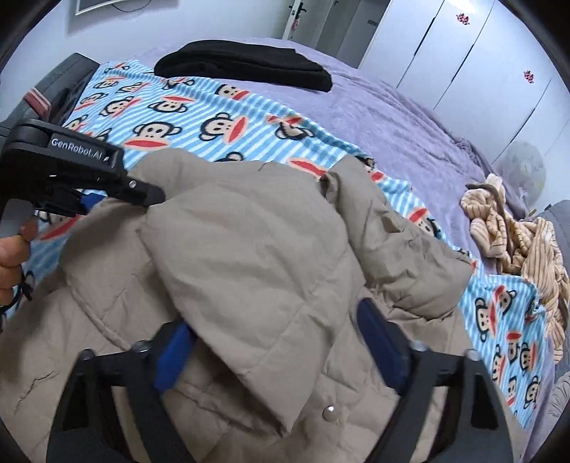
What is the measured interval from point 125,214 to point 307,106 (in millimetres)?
424

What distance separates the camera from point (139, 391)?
46 mm

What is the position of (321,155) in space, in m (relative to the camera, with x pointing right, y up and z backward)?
(0.064, 0.131, -0.306)

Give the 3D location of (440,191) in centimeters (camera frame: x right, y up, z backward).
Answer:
(40.6, 12.9, -43.0)

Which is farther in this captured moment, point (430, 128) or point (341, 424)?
point (430, 128)

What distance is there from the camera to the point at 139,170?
16.3 centimetres

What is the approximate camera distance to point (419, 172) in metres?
0.436

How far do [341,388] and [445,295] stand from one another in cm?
15.8

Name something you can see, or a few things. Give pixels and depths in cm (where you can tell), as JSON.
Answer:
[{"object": "blue striped monkey blanket", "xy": [171, 107], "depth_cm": 29.0}, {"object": "snap button", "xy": [328, 413], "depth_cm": 13.6}, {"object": "tan striped garment", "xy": [517, 242]}, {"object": "tan puffer jacket", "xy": [249, 249], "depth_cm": 11.1}, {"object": "purple bedspread", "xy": [392, 118], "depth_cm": 53.7}, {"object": "black garment", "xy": [246, 68], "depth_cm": 40.2}]

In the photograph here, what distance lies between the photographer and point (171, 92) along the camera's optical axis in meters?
0.315

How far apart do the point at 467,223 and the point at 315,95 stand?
1.652ft

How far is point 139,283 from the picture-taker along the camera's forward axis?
0.424 feet

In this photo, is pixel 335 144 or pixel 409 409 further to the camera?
pixel 335 144

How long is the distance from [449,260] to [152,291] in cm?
30.8

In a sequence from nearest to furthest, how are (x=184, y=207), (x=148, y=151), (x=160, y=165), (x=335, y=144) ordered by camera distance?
(x=184, y=207)
(x=160, y=165)
(x=148, y=151)
(x=335, y=144)

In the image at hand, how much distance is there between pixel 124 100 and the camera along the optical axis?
0.271 meters

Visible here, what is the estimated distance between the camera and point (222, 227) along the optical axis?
10.9 centimetres

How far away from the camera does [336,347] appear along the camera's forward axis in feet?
0.552
